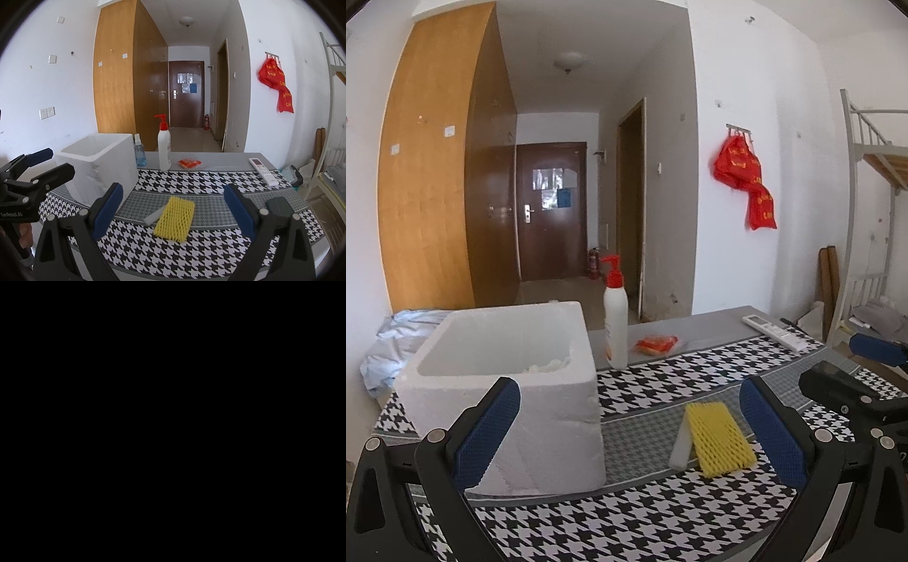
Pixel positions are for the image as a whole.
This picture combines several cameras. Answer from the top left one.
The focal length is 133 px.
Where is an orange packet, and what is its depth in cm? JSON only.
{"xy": [189, 163], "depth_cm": 47.9}
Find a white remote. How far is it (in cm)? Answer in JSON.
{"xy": [263, 172], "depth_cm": 39.6}
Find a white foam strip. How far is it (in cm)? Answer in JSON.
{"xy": [154, 215], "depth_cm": 27.8}
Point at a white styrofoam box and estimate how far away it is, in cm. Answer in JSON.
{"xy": [97, 164], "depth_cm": 22.5}
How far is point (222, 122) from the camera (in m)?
2.71
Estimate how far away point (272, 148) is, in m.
1.28
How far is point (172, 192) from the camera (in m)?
0.37
